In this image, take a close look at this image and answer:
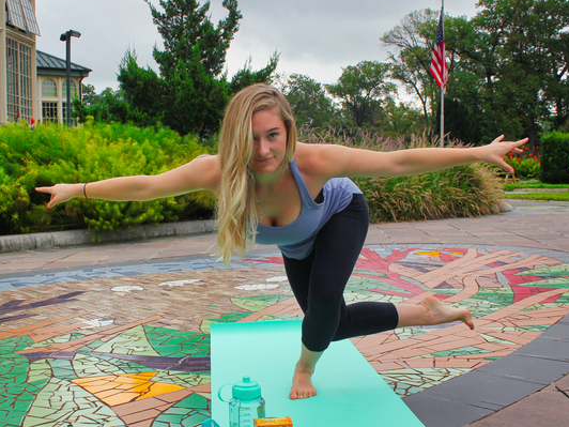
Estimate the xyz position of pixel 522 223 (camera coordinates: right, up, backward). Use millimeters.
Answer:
(4196, -178, -10061)

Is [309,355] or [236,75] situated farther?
[236,75]

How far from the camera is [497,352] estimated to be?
3.20 metres

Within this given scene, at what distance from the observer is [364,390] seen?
8.51ft

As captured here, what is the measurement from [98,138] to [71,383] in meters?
7.27

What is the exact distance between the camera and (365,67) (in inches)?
2498

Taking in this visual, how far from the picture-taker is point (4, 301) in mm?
4553

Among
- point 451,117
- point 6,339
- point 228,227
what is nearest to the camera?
point 228,227

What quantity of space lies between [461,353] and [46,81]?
42.2 meters

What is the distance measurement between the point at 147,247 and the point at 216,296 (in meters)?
3.31

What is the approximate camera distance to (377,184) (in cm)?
1093

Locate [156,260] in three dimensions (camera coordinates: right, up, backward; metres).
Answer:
(-1.57, -0.58, -6.65)

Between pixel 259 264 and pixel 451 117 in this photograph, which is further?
pixel 451 117

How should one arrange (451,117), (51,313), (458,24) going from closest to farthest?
(51,313), (451,117), (458,24)

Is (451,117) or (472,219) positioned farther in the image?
(451,117)

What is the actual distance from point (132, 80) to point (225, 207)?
13972 mm

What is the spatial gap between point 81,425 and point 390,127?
56.5 m

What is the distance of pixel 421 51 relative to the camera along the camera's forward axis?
4950 cm

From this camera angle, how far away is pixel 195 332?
147 inches

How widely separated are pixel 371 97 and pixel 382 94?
133cm

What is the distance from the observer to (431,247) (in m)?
7.35

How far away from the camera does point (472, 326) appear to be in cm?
306

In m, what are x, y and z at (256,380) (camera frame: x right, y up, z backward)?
(-0.14, -0.82, -2.69)
